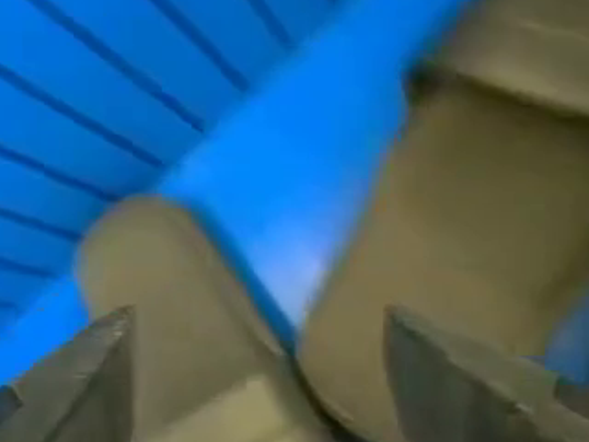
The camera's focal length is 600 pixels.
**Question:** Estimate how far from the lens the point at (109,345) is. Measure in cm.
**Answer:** 8.2

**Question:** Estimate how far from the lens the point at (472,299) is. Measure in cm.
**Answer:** 24.1

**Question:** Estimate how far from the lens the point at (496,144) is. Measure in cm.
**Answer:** 24.5

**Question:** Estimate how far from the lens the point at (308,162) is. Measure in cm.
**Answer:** 30.4

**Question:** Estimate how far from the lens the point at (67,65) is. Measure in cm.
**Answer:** 25.0

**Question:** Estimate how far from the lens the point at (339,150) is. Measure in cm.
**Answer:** 30.1

